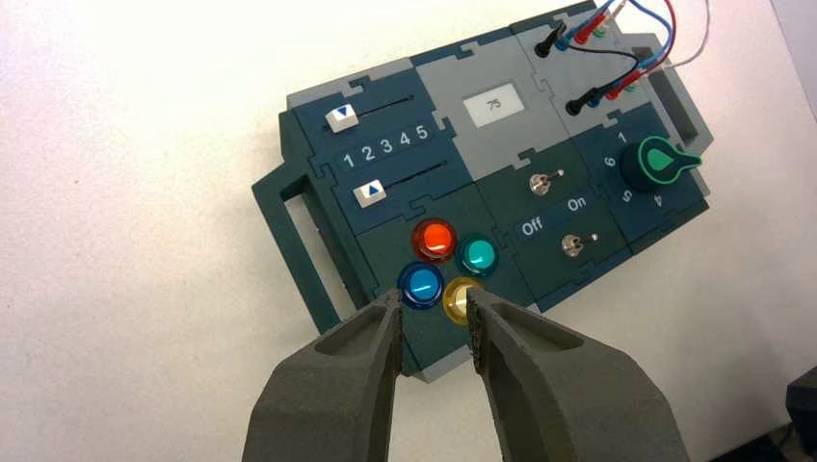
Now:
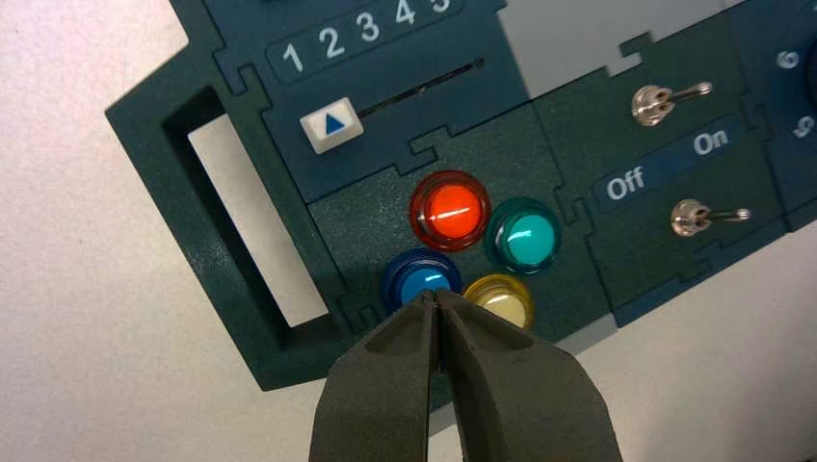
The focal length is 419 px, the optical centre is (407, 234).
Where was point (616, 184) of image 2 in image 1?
[526, 226]
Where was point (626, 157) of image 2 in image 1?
[530, 211]
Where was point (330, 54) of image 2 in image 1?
[368, 158]
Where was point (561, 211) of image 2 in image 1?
[497, 241]
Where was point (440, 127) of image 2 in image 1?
[426, 195]
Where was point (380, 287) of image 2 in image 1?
[397, 283]
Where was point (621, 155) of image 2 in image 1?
[527, 210]
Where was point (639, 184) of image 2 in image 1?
[540, 226]
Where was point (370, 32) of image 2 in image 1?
[387, 148]
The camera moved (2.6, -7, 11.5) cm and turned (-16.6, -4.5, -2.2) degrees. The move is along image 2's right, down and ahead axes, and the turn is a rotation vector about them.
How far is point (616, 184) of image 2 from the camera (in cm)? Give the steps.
Same point in image 1: (526, 226)
Lens distortion: small
With the camera's turn undone = (526, 226) rotated by (16.6, 4.5, 2.2) degrees = (572, 104)
Parallax in y = 104 - 184 = -80 px
Pixels from centre = 104 - 234 = -130 px
Depth = (focal length * move down - pixels from centre * move ahead) / parallax = (419 * (-7) - (-130) * 11.5) / (-80) = (-2933 - (-1495)) / (-80) = -1438 / (-80) = 18.0 cm
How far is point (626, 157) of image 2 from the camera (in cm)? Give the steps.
Same point in image 1: (530, 211)
Lens distortion: small
With the camera's turn undone = (530, 211) rotated by (16.6, 4.5, 2.2) degrees = (579, 87)
Parallax in y = 87 - 157 = -70 px
Pixels from centre = 87 - 234 = -147 px
Depth = (focal length * move down - pixels from centre * move ahead) / parallax = (419 * (-7) - (-147) * 11.5) / (-70) = (-2933 - (-1690.5)) / (-70) = -1242.5 / (-70) = 17.8 cm
